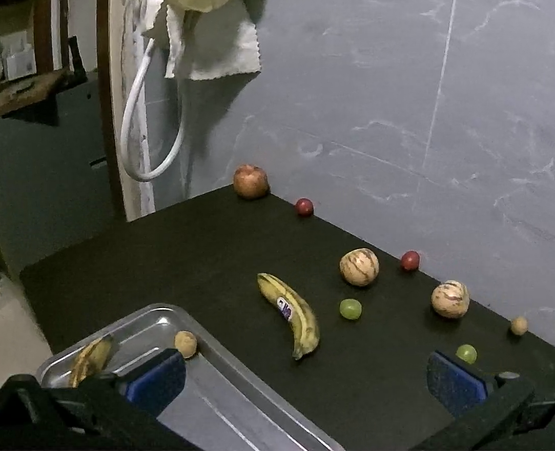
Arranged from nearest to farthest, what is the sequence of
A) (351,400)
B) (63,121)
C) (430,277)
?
1. (351,400)
2. (430,277)
3. (63,121)

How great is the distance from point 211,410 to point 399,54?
490 mm

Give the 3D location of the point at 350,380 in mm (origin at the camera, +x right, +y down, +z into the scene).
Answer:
(77, 165, 377)

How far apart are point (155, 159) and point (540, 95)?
820 mm

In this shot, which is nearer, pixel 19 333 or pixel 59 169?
pixel 59 169

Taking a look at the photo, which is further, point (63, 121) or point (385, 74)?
point (63, 121)

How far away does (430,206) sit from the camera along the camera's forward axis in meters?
0.51

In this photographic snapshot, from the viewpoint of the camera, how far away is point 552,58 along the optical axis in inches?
12.54

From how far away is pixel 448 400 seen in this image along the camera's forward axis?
0.11m

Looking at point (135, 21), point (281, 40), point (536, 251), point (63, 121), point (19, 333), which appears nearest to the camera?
point (536, 251)

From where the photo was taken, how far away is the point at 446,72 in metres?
0.42

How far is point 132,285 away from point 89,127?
0.85 metres

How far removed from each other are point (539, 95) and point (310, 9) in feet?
1.19

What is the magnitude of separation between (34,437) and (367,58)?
0.55 meters

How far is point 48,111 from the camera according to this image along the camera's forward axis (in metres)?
0.97

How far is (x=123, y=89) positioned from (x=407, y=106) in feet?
2.04

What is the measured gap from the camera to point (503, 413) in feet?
0.22

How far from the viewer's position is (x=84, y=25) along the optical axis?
1263mm

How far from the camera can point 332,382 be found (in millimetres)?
375

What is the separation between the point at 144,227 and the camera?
0.62 meters

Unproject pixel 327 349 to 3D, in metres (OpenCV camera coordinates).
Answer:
(0.056, 0.142, 0.415)

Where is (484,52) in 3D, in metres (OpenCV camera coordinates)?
(0.244, -0.218, 0.378)

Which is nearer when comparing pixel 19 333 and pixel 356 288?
pixel 356 288
